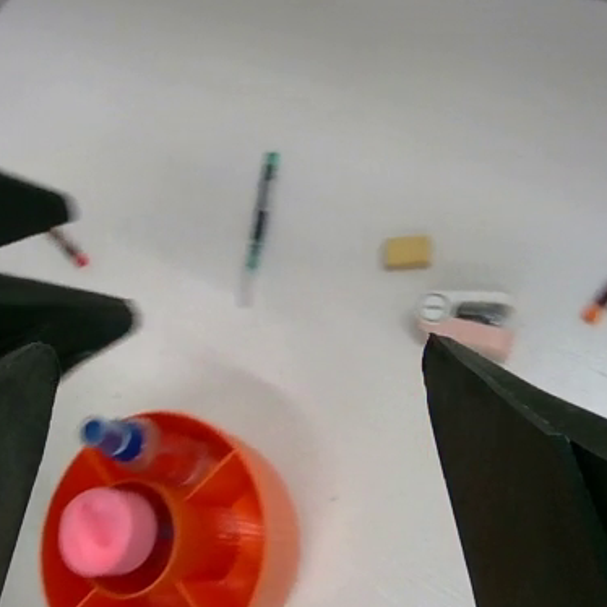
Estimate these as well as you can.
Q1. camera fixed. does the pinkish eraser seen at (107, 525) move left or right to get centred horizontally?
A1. right

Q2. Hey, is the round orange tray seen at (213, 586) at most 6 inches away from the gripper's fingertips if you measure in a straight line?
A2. no

